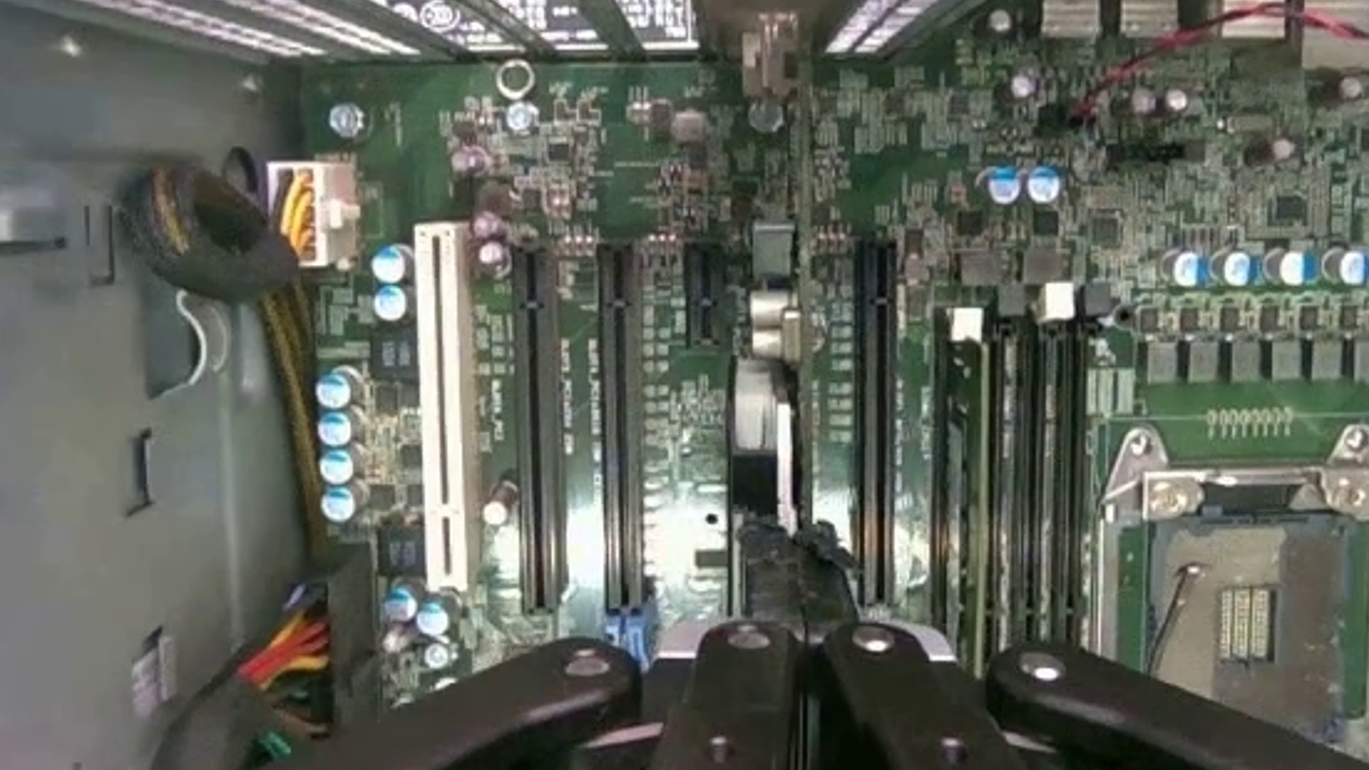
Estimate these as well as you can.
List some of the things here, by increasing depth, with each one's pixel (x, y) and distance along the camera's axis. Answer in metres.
1. black cable bundle: [197, 232], 0.175 m
2. white PCI slot: [445, 316], 0.226 m
3. blue cylindrical capacitor: [1044, 185], 0.230 m
4. blue cylindrical capacitor: [1002, 185], 0.232 m
5. black memory slot: [619, 279], 0.235 m
6. black memory slot: [537, 376], 0.236 m
7. black memory slot: [875, 262], 0.236 m
8. blue plastic clip: [632, 632], 0.239 m
9. black memory slot: [1069, 396], 0.239 m
10. black memory slot: [1024, 460], 0.241 m

